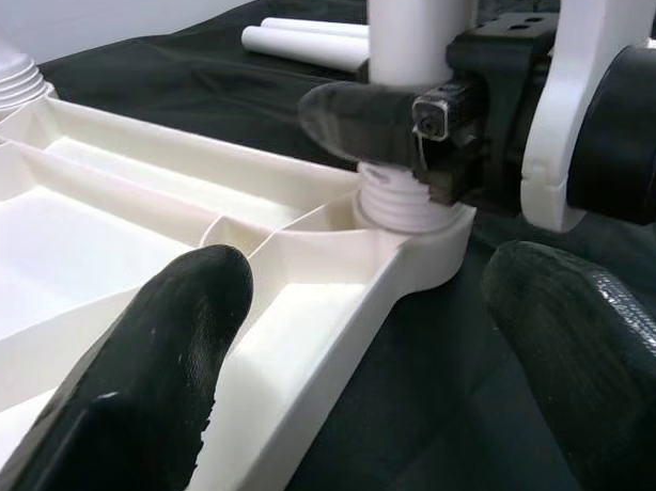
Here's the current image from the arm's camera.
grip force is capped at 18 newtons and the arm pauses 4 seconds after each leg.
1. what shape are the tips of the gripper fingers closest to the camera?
they're rounded at the tips.
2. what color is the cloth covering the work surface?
black
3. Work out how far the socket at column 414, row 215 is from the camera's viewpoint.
Around 17.4 cm
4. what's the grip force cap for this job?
18 newtons
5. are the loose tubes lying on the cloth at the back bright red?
no, the loose tubes at the back are white.
